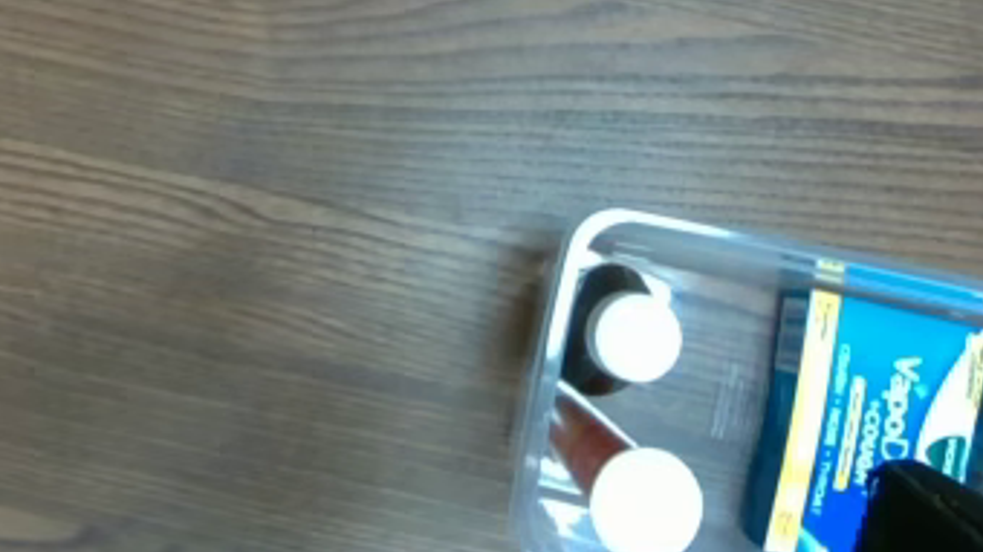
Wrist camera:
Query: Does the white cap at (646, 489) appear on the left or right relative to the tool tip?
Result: Right.
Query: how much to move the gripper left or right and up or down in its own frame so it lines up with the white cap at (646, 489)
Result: Right 7.3 centimeters, down 14.5 centimeters.
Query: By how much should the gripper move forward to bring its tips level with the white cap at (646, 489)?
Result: 14.3 centimeters.
